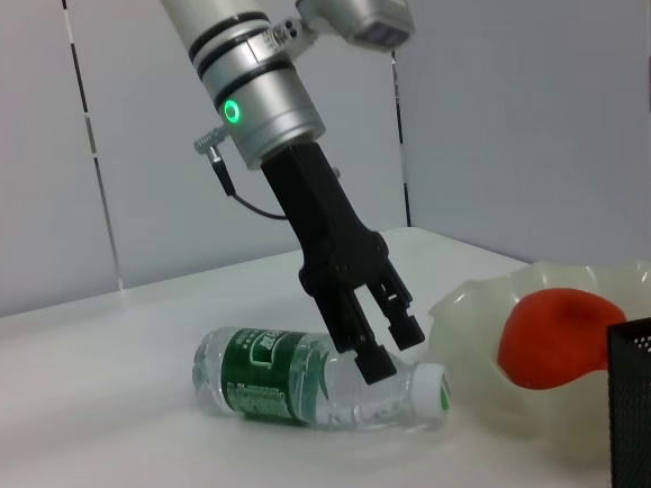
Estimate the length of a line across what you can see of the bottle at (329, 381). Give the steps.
Physical size ≈ 18.0 cm
Edge pixels: (192, 372), (449, 390)
Size in pixels = √((449 - 192)² + (390 - 372)²) = 258 px
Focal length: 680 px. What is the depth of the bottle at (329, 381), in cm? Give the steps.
Distance = focal length × physical size / size in pixels = 680 × 18.0 / 258 = 47.4 cm
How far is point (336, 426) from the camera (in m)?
0.459
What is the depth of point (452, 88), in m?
0.812
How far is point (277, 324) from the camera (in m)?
0.662
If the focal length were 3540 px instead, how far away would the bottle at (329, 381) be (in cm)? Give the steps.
Distance = focal length × physical size / size in pixels = 3540 × 18.0 / 258 = 247.0 cm
